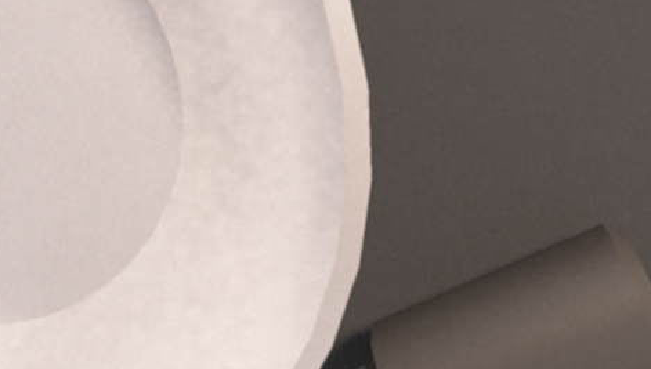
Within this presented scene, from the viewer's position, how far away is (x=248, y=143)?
0.153 m

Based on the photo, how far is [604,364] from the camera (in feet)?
0.471

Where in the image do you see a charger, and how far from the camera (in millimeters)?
(527, 344), 145 millimeters

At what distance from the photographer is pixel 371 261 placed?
0.168 m

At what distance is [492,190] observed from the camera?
16.4 cm

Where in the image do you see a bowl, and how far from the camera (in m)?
(57, 202), 0.167 m

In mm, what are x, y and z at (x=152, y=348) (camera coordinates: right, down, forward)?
(-26, 25, 161)

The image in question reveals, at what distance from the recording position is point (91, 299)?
6.66 inches

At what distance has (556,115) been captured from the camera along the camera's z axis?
0.160 m

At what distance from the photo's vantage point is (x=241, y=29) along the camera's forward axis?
14.9 cm

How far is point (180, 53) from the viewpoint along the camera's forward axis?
159 millimetres

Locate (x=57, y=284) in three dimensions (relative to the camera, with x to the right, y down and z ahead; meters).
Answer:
(-0.042, 0.016, 0.169)
